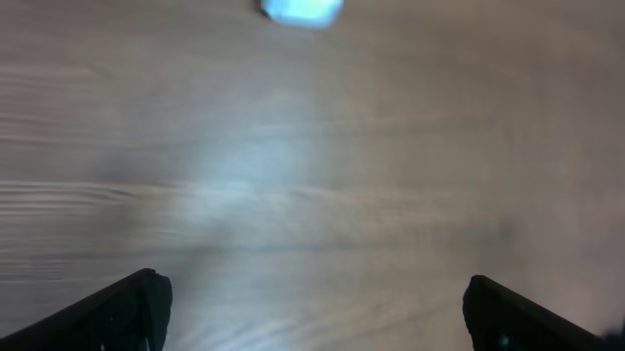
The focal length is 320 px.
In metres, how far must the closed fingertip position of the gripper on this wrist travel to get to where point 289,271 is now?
0.31

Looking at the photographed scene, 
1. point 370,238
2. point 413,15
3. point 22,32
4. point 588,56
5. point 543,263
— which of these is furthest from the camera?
point 588,56

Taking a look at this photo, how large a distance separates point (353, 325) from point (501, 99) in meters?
0.46

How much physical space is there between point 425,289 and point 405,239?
0.267ft

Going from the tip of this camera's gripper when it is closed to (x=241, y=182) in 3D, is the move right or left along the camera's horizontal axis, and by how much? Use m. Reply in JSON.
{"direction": "left", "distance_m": 0.085}

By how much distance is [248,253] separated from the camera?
37.8 centimetres

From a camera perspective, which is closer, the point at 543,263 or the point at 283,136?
the point at 283,136

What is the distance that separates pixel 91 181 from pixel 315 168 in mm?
251

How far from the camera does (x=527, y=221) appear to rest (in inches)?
22.02

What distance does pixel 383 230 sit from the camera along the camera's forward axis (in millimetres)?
449

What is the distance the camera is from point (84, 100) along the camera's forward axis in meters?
0.33

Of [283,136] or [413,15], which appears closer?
[283,136]

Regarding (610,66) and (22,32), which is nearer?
(22,32)

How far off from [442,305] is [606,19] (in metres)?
0.75

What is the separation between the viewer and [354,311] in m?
0.42

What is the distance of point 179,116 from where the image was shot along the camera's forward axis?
0.36 m

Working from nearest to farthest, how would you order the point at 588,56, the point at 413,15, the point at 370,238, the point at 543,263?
the point at 370,238 → the point at 413,15 → the point at 543,263 → the point at 588,56

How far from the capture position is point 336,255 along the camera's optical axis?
41.9 centimetres

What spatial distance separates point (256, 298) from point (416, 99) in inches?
14.42

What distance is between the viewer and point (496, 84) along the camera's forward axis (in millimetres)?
558

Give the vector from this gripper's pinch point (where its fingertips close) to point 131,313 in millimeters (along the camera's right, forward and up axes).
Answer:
(-46, -14, -2)

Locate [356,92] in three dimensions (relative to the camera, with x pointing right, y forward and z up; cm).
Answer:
(6.1, 45.1, 12.1)

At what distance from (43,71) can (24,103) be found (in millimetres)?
37

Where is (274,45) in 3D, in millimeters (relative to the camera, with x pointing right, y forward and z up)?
(-51, 411, 171)

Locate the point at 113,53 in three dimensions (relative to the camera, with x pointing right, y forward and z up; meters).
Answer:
(-0.218, 0.342, 0.135)

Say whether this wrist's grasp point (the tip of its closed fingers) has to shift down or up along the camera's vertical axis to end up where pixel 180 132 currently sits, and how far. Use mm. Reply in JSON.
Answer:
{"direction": "up", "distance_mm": 85}

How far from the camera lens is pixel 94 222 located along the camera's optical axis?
1.060ft
